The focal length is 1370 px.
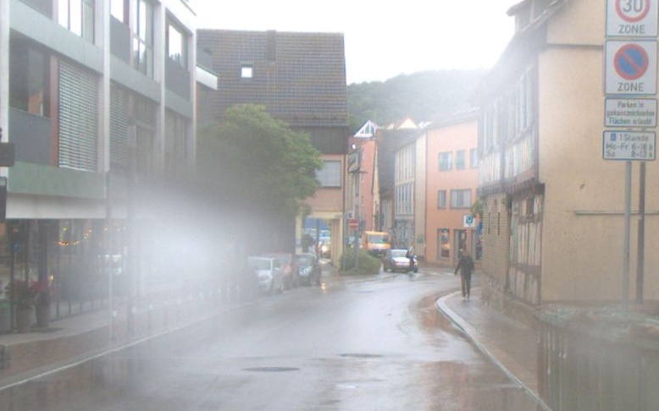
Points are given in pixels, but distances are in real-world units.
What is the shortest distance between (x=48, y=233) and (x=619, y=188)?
13.8 meters

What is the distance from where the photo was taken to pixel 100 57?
108 feet

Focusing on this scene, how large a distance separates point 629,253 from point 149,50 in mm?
17403

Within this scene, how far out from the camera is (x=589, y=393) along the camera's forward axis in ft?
41.8

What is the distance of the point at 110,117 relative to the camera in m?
34.0

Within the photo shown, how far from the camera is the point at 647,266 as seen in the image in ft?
98.7

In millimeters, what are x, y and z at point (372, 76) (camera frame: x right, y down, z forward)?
(482, -1362, 15231)

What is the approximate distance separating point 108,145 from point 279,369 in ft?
50.0

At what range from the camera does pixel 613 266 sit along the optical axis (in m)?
30.1

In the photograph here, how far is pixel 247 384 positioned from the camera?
17.5 meters

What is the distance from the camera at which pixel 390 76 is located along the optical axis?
49.9 ft

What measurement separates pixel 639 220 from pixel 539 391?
45.4 feet

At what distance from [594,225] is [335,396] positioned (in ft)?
50.6

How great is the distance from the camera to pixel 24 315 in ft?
100

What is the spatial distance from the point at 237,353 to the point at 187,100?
83.6ft

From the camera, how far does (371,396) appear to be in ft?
52.6

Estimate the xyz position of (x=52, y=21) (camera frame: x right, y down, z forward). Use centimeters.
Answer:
(-575, -365, 2885)

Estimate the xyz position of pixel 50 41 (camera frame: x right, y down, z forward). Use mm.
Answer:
(-5675, -3162, 28113)
